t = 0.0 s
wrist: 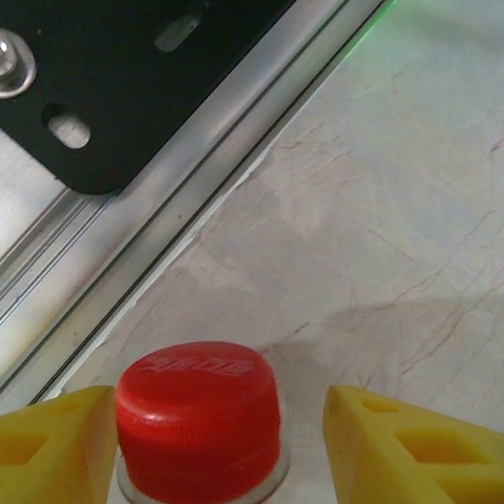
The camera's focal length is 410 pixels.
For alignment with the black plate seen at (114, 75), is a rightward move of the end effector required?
no
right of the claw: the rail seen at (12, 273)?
no
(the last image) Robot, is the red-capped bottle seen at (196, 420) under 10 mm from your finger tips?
no
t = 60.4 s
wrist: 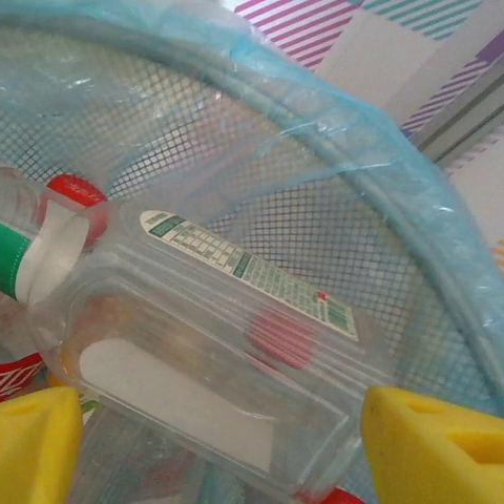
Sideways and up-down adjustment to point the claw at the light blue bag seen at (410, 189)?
65 mm to the right; 30 mm up
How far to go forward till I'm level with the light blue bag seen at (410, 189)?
around 70 mm
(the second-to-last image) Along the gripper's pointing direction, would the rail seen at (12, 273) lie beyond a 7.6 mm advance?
yes
